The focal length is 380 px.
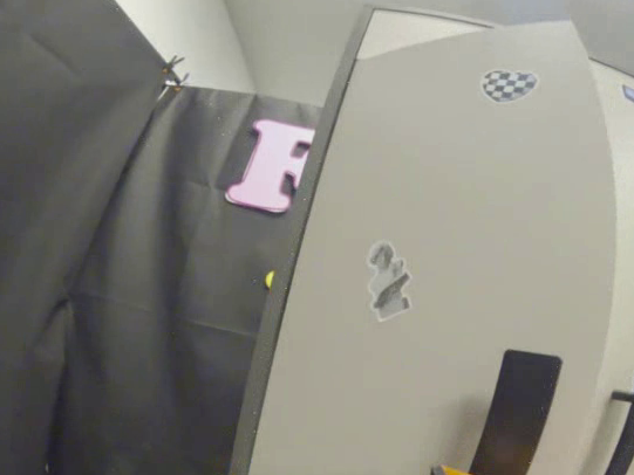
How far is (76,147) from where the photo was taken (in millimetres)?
890

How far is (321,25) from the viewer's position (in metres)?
2.02

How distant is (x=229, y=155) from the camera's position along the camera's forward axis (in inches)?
45.17

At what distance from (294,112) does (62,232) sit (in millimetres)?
854

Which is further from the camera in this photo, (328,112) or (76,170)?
(76,170)

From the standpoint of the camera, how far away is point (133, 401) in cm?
83.9

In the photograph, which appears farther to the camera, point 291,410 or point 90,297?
point 90,297

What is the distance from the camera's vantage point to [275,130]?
3.898 feet

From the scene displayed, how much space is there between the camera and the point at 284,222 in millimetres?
1067

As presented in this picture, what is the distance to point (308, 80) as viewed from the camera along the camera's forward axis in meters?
2.60

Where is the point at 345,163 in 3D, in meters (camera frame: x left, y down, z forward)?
(-0.030, -0.092, 0.396)

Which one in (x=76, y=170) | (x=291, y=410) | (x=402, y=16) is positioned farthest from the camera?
(x=76, y=170)

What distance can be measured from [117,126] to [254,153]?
47.2cm

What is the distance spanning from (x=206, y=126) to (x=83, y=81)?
468 mm

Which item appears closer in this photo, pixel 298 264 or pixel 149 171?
pixel 298 264

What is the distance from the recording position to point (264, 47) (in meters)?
2.32

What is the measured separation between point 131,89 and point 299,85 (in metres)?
1.84

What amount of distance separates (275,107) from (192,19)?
1.05 m

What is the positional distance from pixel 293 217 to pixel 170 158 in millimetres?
899

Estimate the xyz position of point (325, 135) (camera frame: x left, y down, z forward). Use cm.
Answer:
(-0.9, -13.3, 41.3)

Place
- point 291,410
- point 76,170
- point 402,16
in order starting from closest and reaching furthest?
point 291,410 → point 402,16 → point 76,170

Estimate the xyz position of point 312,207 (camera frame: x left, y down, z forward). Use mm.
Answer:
(5, -37, 400)

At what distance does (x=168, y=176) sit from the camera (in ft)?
3.61
